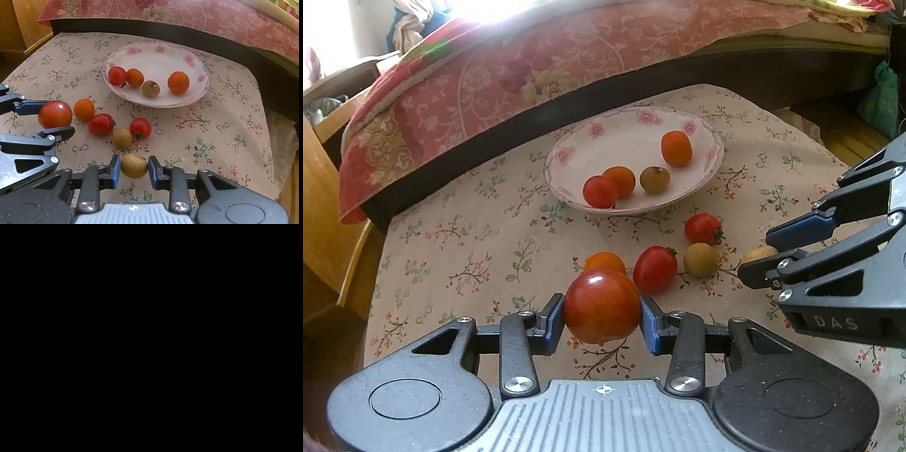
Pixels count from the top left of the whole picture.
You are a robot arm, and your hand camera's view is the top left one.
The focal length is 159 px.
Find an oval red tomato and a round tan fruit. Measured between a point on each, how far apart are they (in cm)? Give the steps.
Oval red tomato: pixel (101, 124), depth ≈ 20.4 cm
Round tan fruit: pixel (122, 138), depth ≈ 19.6 cm
Difference across the image ≈ 3.3 cm
Depth difference = 20.4 - 19.6 = 0.8 cm
Distance = sqrt(difference across the image^2 + depth difference^2) = sqrt(3.3^2 + 0.8^2) = 3.4 cm
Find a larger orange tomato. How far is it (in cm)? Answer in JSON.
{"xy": [178, 82], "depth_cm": 23.1}
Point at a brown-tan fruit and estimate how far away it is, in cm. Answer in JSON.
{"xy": [151, 88], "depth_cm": 23.3}
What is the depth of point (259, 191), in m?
0.156
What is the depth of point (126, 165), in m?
0.139
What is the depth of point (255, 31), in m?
0.243
